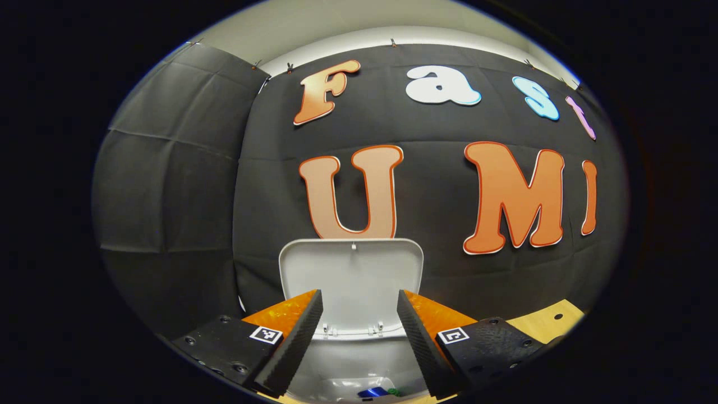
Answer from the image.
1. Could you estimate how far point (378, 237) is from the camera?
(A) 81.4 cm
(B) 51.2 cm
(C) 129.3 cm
(B)
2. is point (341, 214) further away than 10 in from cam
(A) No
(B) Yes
(B)
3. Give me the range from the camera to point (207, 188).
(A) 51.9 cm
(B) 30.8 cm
(A)
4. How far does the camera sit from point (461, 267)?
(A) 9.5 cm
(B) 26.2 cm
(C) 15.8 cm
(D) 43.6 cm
(D)
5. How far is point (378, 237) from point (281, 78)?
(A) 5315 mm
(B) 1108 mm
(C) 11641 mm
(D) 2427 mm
(B)
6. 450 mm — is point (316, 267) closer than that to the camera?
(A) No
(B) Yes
(B)
